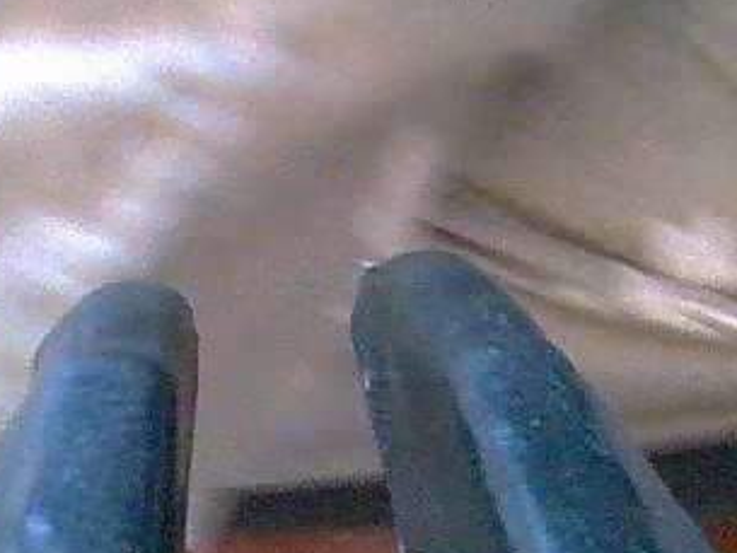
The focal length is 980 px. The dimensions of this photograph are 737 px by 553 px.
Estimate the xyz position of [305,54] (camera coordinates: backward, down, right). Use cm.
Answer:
(-14.7, -3.4, -1.0)

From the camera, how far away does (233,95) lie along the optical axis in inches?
5.70

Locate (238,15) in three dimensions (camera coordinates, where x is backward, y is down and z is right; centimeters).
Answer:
(-14.4, -3.9, -2.0)

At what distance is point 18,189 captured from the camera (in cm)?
13.9

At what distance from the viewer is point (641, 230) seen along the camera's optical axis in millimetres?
199

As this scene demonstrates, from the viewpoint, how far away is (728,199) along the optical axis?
0.198 metres

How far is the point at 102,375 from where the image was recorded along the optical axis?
0.225ft

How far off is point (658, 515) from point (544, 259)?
0.456 feet

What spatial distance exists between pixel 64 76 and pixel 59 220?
0.022 meters

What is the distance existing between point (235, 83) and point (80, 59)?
2.3 centimetres

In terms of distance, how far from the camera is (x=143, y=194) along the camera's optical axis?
5.73 inches

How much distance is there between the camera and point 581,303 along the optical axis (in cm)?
20.2

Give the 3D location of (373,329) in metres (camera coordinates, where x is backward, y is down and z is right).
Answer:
(-0.100, 0.005, 0.000)

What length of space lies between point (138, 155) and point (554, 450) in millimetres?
96

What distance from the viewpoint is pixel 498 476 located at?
6.5cm

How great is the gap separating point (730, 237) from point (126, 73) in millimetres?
125

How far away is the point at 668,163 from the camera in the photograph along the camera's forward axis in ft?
0.642

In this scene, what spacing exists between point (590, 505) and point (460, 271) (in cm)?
3.2
